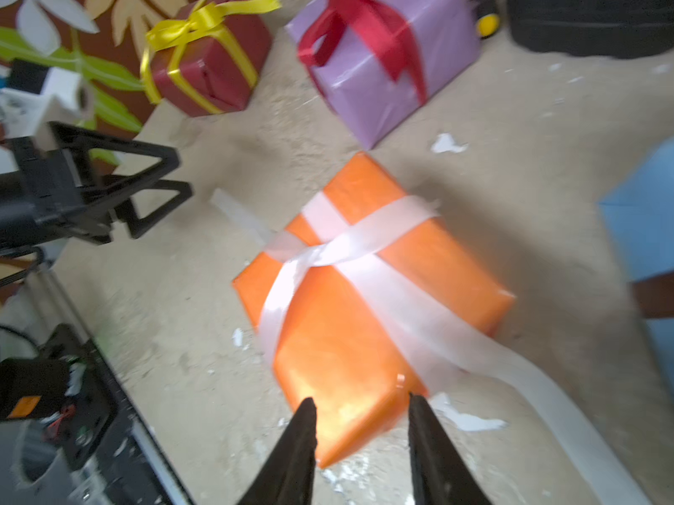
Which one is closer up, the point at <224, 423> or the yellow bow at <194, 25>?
the point at <224, 423>
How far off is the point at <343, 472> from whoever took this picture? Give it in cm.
approx. 21.5 cm
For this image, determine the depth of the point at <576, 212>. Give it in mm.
approx. 195 mm
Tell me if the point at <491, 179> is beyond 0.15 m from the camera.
yes
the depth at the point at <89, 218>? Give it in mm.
approx. 237 mm
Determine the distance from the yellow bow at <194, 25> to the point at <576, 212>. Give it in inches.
approx. 19.5 in
